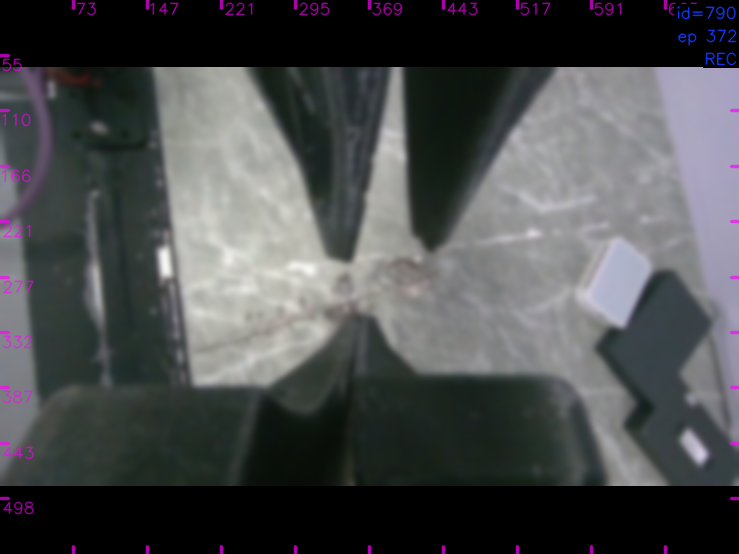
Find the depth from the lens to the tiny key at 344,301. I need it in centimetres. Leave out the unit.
40.9
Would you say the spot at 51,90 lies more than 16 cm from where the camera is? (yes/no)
Yes
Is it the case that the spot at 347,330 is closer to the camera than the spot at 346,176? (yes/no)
No
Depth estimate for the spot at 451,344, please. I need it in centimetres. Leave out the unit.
43.8
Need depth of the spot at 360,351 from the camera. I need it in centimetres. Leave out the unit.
10.1
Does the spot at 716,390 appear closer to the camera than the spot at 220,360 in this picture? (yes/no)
No
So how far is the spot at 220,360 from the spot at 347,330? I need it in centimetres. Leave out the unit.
29.5
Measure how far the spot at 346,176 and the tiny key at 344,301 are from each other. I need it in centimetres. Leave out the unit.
32.9
